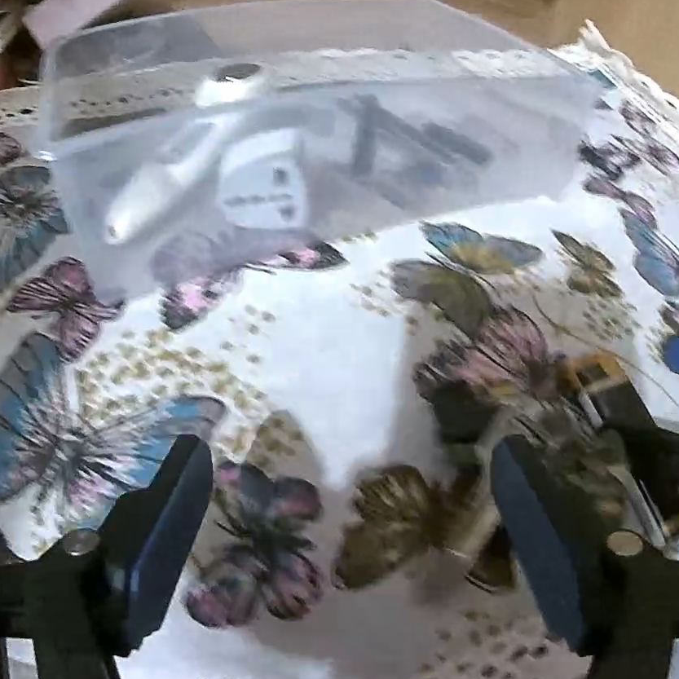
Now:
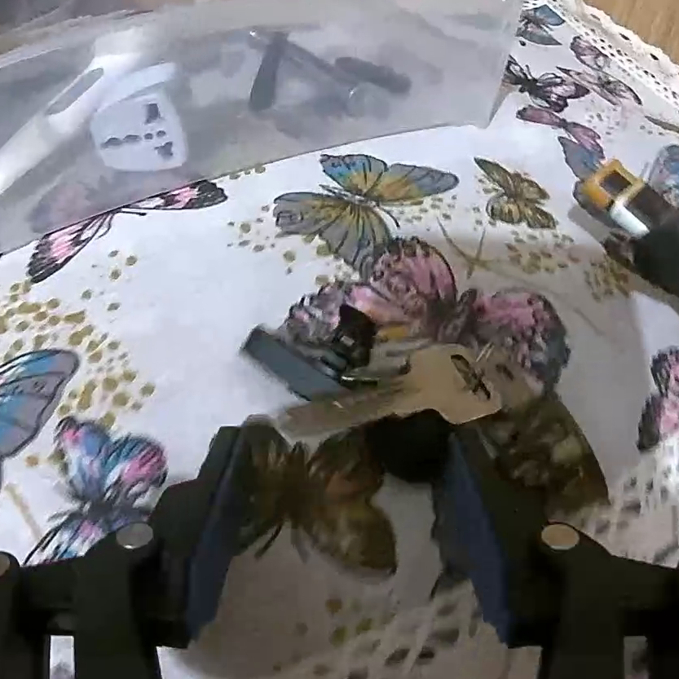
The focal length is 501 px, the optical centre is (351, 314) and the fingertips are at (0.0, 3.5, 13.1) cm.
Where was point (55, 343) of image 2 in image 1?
[200, 390]
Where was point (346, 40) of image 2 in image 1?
[429, 107]
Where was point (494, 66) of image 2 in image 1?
[565, 142]
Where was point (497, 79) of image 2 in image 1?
[568, 154]
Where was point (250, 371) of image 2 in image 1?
[387, 422]
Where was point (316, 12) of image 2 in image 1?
[404, 81]
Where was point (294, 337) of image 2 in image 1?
[423, 394]
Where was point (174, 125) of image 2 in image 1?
[299, 190]
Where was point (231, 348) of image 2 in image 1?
[368, 402]
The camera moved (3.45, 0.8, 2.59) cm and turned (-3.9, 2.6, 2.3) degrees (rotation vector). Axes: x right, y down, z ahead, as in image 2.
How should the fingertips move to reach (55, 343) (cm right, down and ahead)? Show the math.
Match in image 1: (200, 390)
Lens distortion: too large to triangulate
Depth by eye ~ 13.6 cm
Right of the camera ~ -9.2 cm
Down from the camera ~ 0.9 cm
From the fingertips = (right, down, depth) - fingertips = (-9.2, 0.9, 13.6) - (0.0, 3.5, 13.1) = (-9.2, -2.6, 0.5) cm
Is that point where the fingertips would close? no
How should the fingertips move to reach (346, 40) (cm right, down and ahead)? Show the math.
Match in image 1: (429, 107)
Lens distortion: too large to triangulate
Depth by eye ~ 17.1 cm
Right of the camera ~ -0.2 cm
Down from the camera ~ -10.5 cm
From the fingertips = (right, down, depth) - fingertips = (-0.2, -10.5, 17.1) - (0.0, 3.5, 13.1) = (-0.2, -14.0, 4.0) cm
Is that point where the fingertips would close? no
